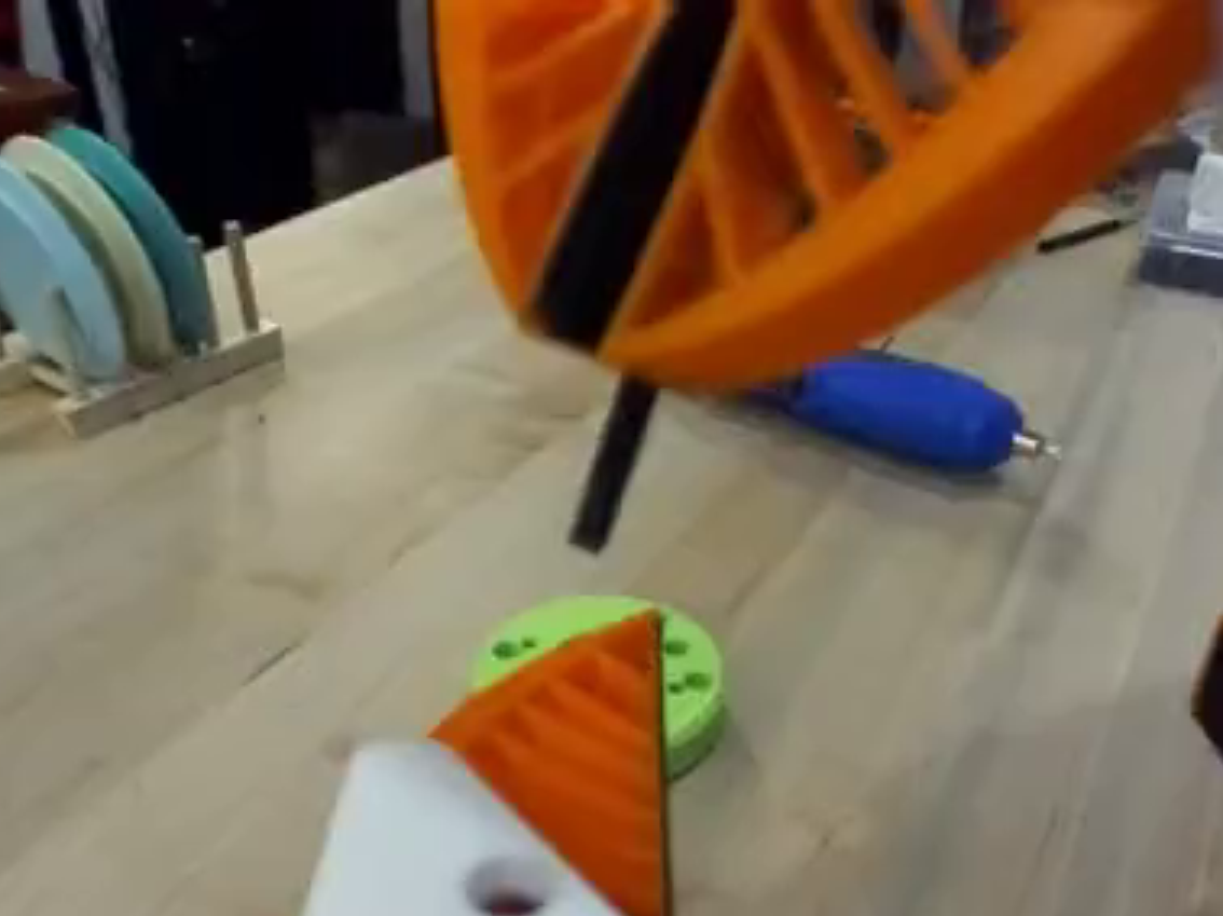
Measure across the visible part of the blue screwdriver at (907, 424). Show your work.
Physical size ≈ 4.7 cm
Edges: (896, 458), (927, 363)
Size in pixels = √((927 − 896)² + (458 − 363)²) = 100 px
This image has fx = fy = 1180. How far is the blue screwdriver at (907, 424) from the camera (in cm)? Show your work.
Distance from the camera = focal length × physical size ÷ size in pixels = 1180 × 4.7 ÷ 100 = 55.5 cm
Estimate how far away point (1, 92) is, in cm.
138.1
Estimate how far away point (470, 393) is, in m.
0.620
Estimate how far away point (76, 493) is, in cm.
52.3
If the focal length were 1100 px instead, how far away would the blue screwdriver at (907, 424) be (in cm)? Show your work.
Distance from the camera = focal length × physical size ÷ size in pixels = 1100 × 4.7 ÷ 100 = 51.7 cm
